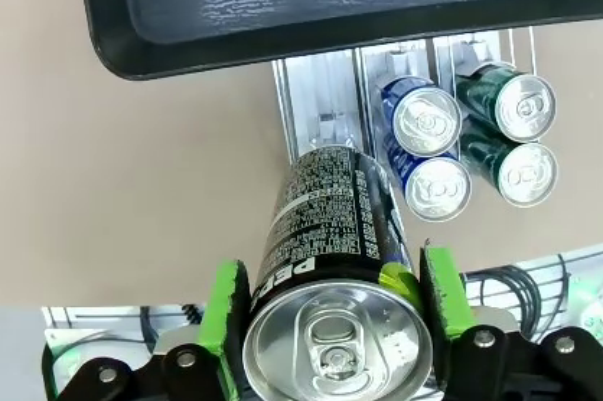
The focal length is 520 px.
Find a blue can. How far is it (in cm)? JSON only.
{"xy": [436, 185], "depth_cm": 38.0}
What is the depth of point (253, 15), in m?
0.32
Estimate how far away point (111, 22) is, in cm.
30.9
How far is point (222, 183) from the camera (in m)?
0.53
